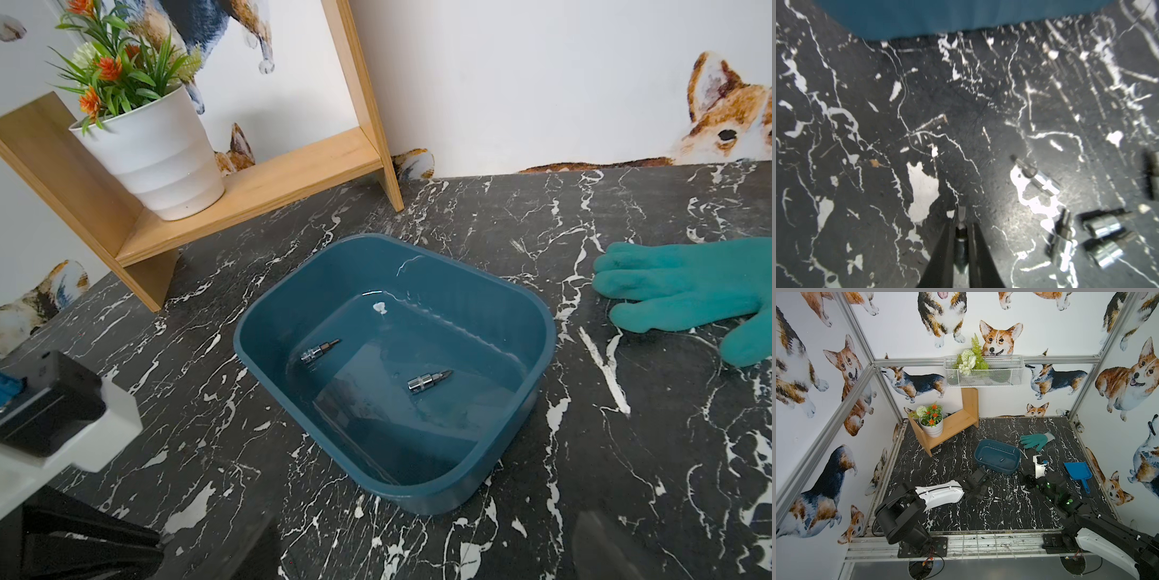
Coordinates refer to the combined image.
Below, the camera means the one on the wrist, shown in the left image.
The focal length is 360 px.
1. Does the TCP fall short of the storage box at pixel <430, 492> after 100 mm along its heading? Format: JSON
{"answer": false}
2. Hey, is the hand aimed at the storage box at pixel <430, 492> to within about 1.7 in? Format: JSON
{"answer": false}
